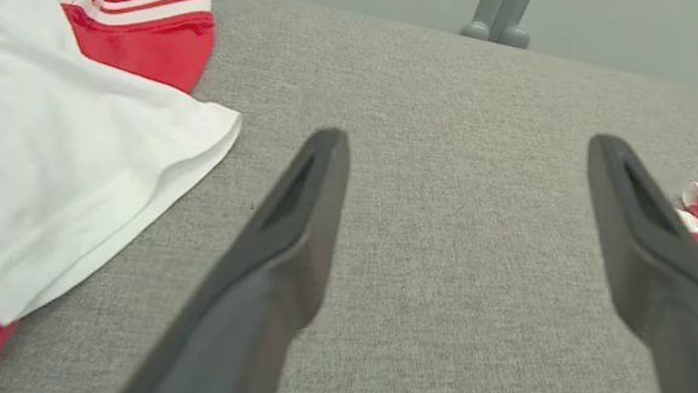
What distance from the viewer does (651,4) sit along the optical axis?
70.2cm

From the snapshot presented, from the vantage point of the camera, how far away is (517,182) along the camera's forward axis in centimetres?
30.1

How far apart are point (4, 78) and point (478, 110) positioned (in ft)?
0.751

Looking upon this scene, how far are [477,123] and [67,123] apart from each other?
201 millimetres

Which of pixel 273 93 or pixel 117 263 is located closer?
pixel 117 263

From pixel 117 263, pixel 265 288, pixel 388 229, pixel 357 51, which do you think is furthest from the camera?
pixel 357 51

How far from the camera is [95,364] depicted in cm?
20.3

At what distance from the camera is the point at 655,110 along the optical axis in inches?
16.14

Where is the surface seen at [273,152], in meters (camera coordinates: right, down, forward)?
(-0.034, -0.021, 0.282)

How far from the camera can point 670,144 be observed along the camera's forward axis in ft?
1.209

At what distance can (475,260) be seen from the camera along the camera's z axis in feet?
0.852

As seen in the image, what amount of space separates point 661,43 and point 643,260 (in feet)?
2.627

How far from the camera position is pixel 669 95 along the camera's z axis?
0.441 m

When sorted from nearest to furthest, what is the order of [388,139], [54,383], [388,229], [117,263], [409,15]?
[54,383], [117,263], [388,229], [388,139], [409,15]

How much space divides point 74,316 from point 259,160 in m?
0.096

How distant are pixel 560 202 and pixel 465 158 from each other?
0.176 feet

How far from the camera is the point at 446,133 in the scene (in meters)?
0.321

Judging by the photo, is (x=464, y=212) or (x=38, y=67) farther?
(x=464, y=212)

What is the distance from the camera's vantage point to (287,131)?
294mm

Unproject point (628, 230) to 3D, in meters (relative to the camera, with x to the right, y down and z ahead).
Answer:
(0.037, 0.005, 0.077)

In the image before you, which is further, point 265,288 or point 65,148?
point 65,148

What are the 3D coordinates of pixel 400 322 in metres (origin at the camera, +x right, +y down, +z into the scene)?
(0.019, 0.047, 0.233)

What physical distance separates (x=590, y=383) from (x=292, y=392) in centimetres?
11.2
